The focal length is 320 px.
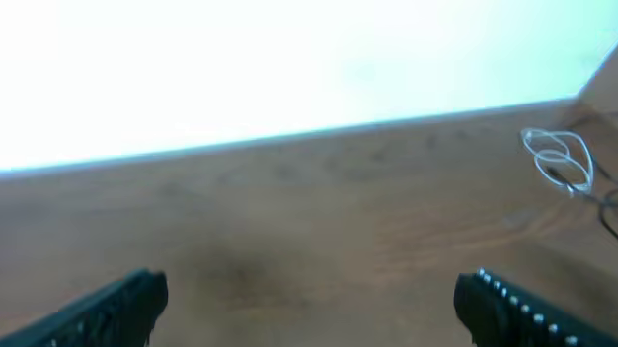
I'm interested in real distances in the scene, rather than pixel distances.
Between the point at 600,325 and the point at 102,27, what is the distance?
806mm

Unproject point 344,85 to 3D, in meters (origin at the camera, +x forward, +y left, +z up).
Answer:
(0.630, -0.069, 0.173)

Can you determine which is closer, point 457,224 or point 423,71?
point 457,224

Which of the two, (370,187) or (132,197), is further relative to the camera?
(370,187)

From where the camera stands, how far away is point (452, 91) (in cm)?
73.7

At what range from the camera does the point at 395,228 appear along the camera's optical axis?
0.527m

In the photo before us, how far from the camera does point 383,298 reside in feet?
1.446

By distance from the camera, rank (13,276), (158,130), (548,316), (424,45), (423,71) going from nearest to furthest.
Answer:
(548,316) < (13,276) < (158,130) < (424,45) < (423,71)

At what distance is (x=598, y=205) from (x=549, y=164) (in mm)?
119

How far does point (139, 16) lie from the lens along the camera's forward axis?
44.3cm

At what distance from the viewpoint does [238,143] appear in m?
0.637

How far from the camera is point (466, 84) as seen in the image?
735 millimetres

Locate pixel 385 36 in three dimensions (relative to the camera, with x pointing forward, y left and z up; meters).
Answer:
(0.585, -0.141, 0.251)

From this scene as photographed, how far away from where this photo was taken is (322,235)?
0.505 metres

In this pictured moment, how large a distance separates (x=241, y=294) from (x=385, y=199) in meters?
0.291

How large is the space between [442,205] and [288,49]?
38.4 centimetres

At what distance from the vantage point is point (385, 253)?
49.1cm
